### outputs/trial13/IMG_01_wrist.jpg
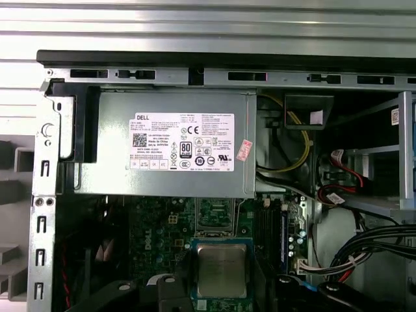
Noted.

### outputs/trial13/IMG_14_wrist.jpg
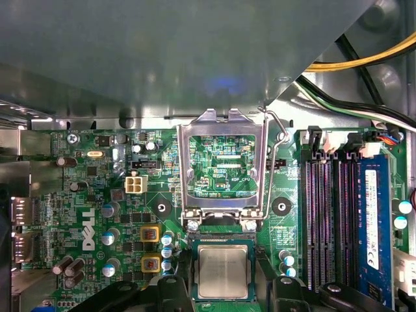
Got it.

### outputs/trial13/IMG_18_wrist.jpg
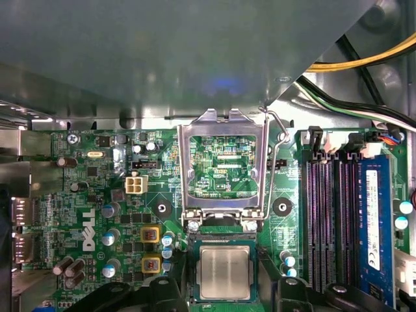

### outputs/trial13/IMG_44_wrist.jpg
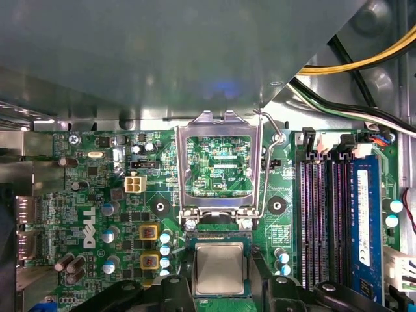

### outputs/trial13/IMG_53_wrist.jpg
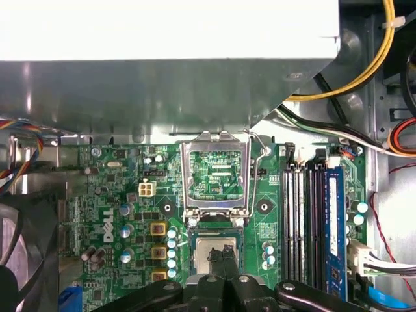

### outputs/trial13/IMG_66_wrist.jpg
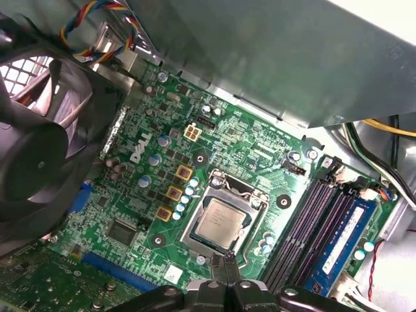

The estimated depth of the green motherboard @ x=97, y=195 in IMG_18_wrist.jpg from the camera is 0.161 m.
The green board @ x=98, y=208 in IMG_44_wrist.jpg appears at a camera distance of 0.166 m.
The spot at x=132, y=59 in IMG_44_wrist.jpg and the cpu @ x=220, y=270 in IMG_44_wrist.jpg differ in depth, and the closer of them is the spot at x=132, y=59 in IMG_44_wrist.jpg.
